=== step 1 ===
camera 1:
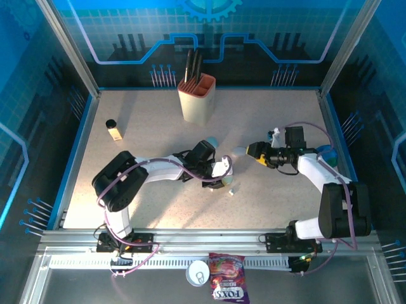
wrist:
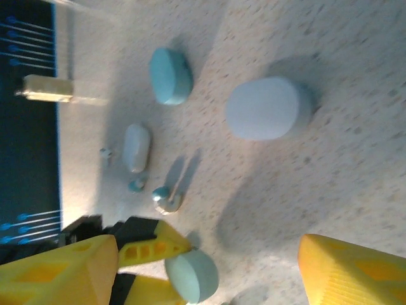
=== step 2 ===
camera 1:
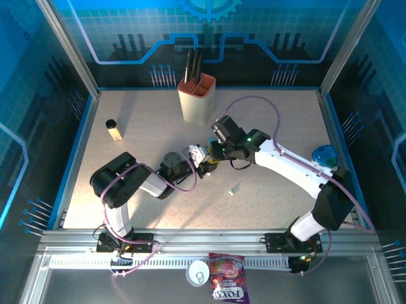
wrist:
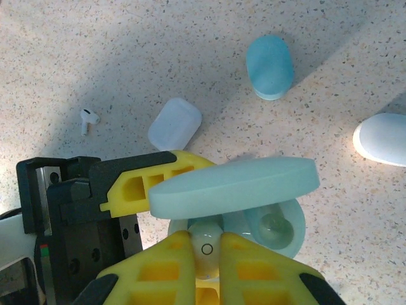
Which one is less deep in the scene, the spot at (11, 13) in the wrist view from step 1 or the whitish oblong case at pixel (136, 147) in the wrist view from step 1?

the whitish oblong case at pixel (136, 147) in the wrist view from step 1

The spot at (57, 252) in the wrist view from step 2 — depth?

roughly 107 mm

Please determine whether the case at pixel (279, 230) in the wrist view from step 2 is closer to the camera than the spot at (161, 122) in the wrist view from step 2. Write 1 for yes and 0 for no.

1

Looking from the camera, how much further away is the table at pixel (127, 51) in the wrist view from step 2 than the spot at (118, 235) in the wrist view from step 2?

roughly 156 mm

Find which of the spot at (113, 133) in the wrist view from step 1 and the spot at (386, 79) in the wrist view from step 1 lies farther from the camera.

the spot at (113, 133) in the wrist view from step 1

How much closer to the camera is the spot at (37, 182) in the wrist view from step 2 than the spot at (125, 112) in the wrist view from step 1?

248 mm

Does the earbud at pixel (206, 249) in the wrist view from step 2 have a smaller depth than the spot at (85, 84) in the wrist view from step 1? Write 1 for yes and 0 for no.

1

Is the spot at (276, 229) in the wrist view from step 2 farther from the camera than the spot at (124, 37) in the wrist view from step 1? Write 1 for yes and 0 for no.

0

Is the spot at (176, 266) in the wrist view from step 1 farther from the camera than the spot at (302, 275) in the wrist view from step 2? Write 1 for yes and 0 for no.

1

